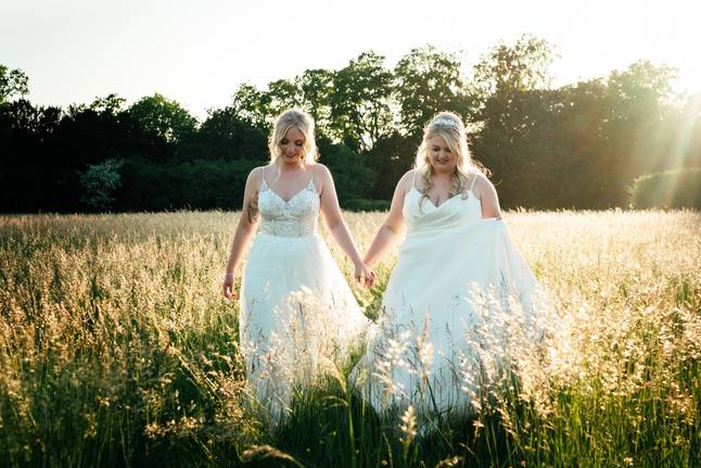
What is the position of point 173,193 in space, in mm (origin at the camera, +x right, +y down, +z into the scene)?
(-11115, -2557, 39698)

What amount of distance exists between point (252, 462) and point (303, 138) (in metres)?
2.81

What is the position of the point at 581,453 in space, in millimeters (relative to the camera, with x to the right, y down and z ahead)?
(948, 899, 2506)

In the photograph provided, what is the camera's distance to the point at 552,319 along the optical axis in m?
2.80

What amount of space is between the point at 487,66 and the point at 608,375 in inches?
2102

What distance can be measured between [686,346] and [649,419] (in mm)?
636

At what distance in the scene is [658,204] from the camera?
26644 mm

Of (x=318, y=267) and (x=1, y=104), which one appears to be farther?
(x=1, y=104)

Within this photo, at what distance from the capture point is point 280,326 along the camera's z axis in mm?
4414

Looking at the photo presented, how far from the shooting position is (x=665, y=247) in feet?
29.9

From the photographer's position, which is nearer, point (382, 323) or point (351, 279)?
point (382, 323)

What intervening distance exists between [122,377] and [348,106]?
53709 mm

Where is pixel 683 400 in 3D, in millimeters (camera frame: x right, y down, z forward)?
(1536, 766, 2782)

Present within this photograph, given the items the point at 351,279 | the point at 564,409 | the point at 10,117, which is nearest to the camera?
the point at 564,409

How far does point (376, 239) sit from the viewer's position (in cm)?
538

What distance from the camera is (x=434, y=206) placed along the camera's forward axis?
4.77m

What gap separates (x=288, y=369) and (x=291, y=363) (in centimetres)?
20

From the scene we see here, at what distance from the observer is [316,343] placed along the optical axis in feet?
10.4

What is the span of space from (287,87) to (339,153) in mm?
15185

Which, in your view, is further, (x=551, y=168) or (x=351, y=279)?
(x=551, y=168)

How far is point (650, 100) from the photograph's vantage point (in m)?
50.3

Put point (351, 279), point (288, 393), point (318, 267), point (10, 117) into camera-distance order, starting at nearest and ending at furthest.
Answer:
1. point (288, 393)
2. point (318, 267)
3. point (351, 279)
4. point (10, 117)

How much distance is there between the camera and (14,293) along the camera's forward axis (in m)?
7.27
